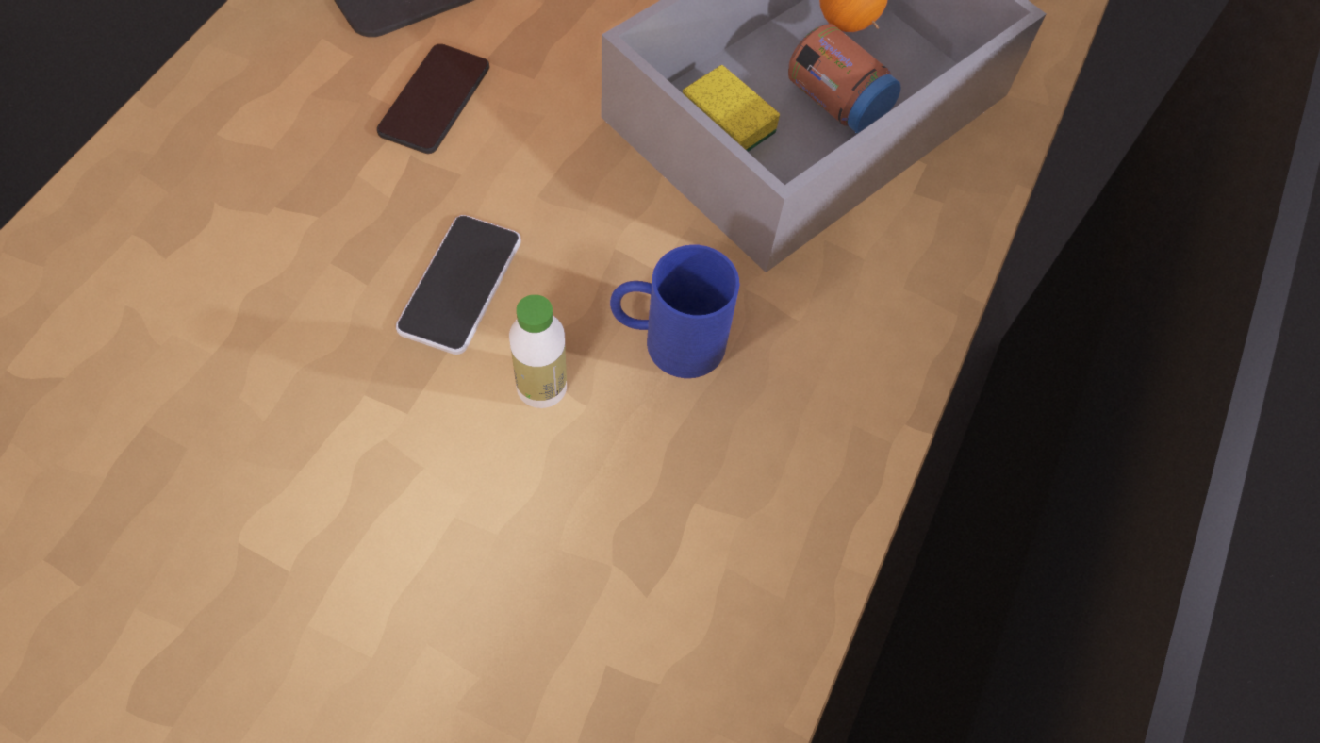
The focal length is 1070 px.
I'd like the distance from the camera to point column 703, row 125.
About 39.6 in from the camera.

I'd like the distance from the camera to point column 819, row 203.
About 40.9 in from the camera.

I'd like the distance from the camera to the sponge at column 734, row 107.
About 44.6 in from the camera.

